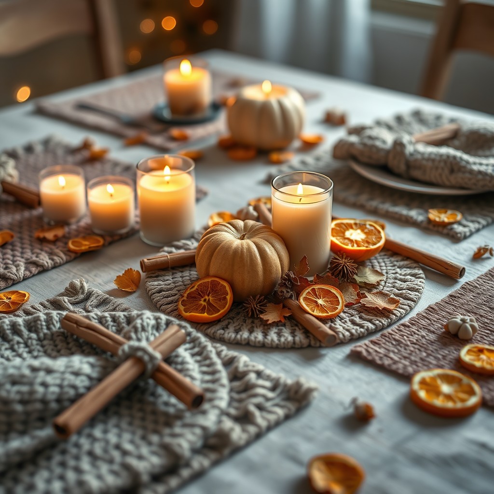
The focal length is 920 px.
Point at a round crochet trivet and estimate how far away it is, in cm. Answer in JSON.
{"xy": [290, 331], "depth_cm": 94.4}
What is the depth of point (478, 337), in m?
0.932
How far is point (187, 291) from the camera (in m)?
0.976
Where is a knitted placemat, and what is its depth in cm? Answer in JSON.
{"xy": [143, 107], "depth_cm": 151.0}
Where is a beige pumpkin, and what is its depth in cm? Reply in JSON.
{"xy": [243, 256], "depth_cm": 95.8}
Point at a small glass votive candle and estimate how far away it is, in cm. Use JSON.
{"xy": [304, 217], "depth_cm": 98.8}
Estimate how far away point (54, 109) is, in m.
1.499
